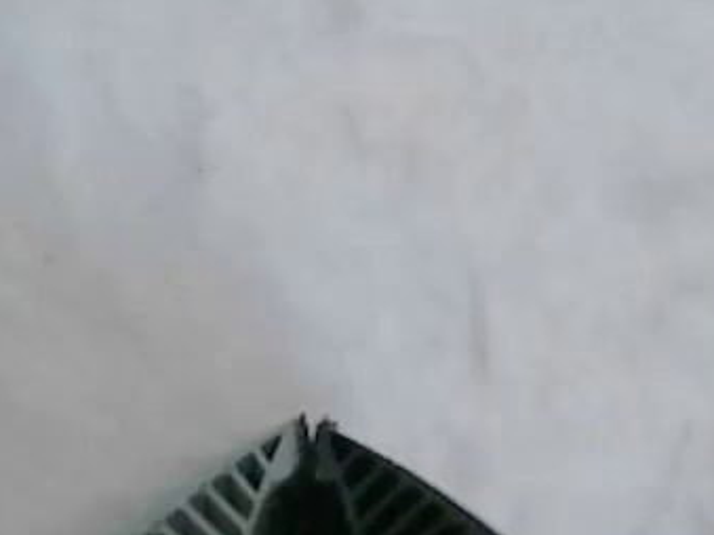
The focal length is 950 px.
pixel [253, 184] observed depth = 12.1 cm
pixel [49, 304] camera range = 12.7 cm
pixel [171, 184] distance from lens = 12.2 cm
pixel [691, 348] distance from viewpoint = 11.9 cm
pixel [691, 348] distance from pixel [369, 428] = 4.2 cm
pixel [369, 428] observed depth = 12.6 cm
